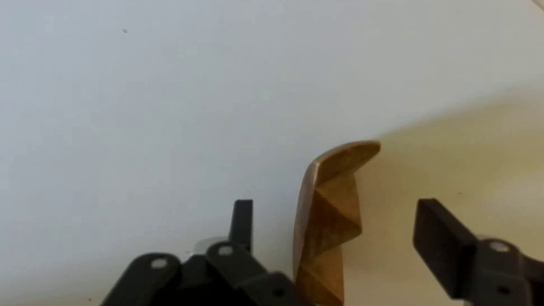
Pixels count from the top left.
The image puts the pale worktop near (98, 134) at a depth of 7 inches.
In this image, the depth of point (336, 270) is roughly 7 inches.
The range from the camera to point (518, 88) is 7 inches.
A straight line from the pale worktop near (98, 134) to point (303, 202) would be 4 inches long.
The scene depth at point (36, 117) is 7 inches.
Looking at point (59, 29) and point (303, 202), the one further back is point (303, 202).
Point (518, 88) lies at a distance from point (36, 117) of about 8 inches.
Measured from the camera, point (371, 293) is 8 inches away.
